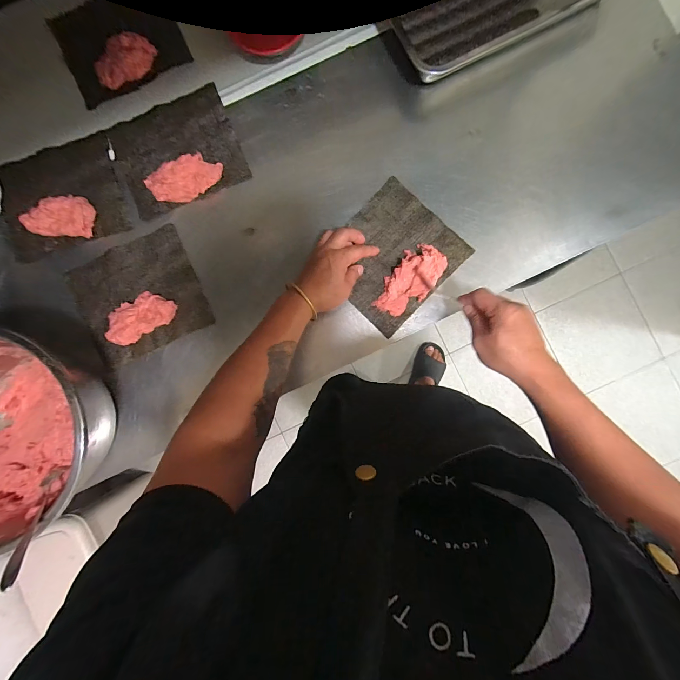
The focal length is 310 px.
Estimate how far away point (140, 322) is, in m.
0.486
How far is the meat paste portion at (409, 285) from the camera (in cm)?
49.3
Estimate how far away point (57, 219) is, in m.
0.494
